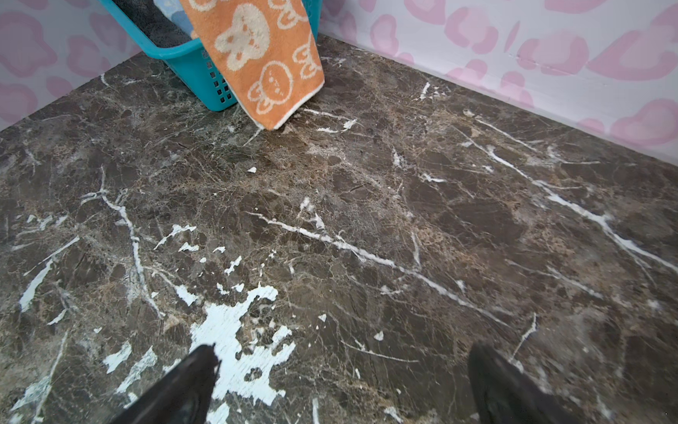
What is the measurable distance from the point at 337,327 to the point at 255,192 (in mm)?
172

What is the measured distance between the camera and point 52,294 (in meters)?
0.260

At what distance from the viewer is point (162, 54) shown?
26.8 cm

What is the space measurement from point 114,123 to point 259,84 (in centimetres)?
24.4

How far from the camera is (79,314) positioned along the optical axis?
9.79 inches

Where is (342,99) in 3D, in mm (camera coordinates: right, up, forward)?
(6, 155, 382)

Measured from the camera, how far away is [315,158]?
0.329 metres

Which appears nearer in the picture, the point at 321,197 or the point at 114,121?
the point at 321,197

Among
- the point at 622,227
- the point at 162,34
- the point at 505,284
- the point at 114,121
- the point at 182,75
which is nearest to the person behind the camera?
the point at 505,284

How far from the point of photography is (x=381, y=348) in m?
0.222

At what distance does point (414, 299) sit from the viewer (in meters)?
0.240

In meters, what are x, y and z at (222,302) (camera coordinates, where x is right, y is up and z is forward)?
(-0.111, -0.081, 0.248)

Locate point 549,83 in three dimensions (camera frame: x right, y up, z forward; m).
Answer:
(0.288, 0.165, 0.350)

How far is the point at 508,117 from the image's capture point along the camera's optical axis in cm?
34.7

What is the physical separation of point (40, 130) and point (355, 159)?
0.468 metres

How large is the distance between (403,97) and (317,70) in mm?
130

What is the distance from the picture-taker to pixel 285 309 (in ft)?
0.793

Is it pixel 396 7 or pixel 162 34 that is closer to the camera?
pixel 396 7

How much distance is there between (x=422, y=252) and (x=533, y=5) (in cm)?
31.5

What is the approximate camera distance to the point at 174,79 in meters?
0.428

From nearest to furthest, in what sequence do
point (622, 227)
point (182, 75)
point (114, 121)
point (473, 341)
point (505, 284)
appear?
point (473, 341) < point (505, 284) < point (622, 227) < point (182, 75) < point (114, 121)

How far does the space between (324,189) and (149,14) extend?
0.448 m

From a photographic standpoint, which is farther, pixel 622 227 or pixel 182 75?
pixel 182 75
